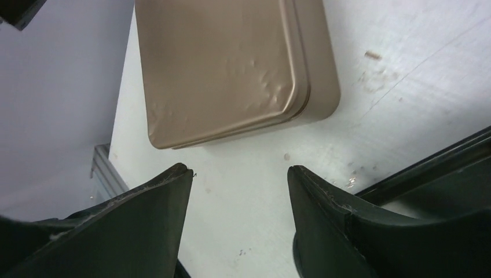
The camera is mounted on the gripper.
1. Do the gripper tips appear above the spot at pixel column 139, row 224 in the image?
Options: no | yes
yes
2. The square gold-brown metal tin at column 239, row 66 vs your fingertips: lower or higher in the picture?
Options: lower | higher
higher
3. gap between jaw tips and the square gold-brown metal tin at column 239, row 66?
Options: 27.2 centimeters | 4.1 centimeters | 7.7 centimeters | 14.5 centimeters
7.7 centimeters
